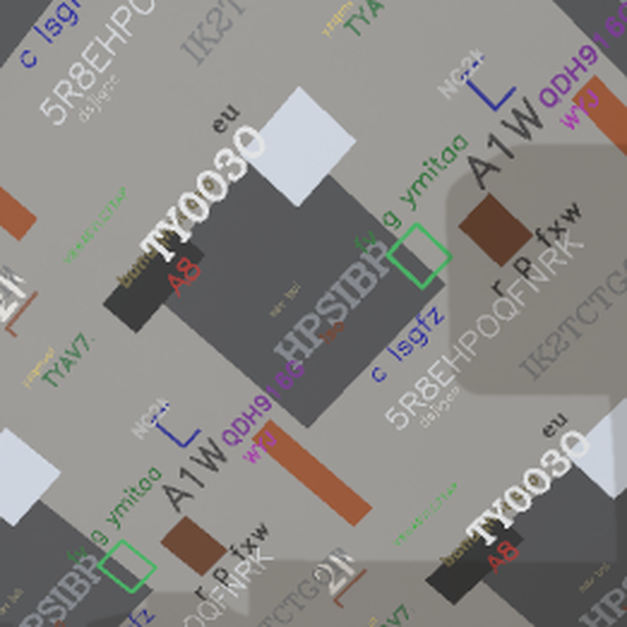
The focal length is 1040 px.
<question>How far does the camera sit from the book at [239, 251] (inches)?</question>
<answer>6.3</answer>
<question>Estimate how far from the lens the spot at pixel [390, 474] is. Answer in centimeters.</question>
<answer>16.7</answer>
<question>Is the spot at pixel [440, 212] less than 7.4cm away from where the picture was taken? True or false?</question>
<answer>false</answer>
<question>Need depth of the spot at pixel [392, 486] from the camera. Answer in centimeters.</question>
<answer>16.8</answer>
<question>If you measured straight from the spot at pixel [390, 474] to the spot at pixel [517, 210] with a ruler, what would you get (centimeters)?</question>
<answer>4.5</answer>
